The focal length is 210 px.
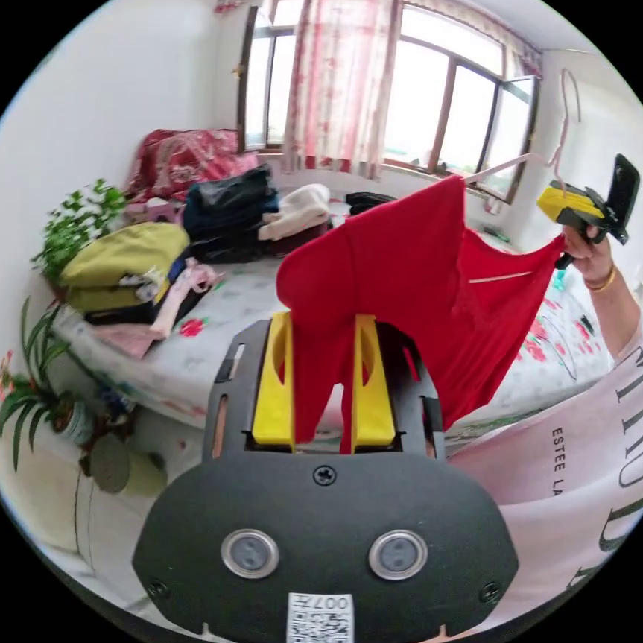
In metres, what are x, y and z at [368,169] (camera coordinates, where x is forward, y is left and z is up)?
(1.578, -0.421, 1.381)

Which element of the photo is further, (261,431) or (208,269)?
(208,269)

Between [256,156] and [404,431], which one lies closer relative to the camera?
[404,431]

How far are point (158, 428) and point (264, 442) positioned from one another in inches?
58.88

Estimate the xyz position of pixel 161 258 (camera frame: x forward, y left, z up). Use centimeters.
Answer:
(38.5, 36.8, 13.8)

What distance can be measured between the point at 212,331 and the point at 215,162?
1.31 metres

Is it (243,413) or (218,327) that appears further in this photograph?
(218,327)

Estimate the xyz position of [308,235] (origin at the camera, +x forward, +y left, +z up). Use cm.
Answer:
(77.9, 5.1, 33.4)

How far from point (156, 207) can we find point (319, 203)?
3.093 feet

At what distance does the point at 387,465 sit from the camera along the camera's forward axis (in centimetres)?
4.9

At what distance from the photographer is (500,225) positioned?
173.3cm

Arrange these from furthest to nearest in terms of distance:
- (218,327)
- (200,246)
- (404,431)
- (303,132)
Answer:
(303,132) → (200,246) → (218,327) → (404,431)

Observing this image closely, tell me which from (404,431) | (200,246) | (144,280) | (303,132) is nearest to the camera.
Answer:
(404,431)

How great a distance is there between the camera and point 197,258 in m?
0.76

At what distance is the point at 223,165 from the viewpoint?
1.16 m

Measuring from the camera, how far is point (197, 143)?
2.906ft

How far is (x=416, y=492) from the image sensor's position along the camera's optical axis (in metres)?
0.04

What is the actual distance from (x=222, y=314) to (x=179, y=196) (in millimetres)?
972

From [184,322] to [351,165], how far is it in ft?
6.23

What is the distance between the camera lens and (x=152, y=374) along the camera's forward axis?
43.8 cm

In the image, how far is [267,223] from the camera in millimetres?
766

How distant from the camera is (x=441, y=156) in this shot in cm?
159.7

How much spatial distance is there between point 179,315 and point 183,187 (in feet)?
3.13
